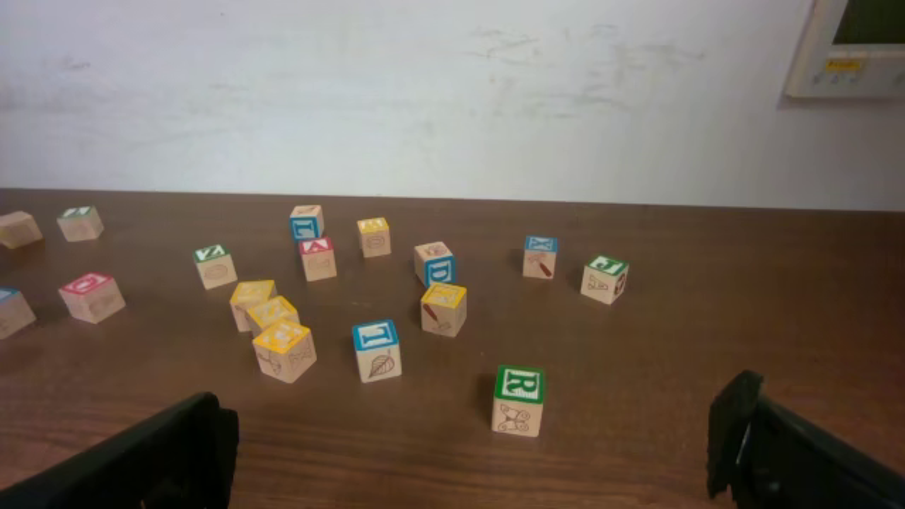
Q: Exceeds 1 cm in width: the block at (519, 381)? Return a boolean.
A: True
Q: In the real world, how long is the block at (519, 381)?
A: 4.2 cm
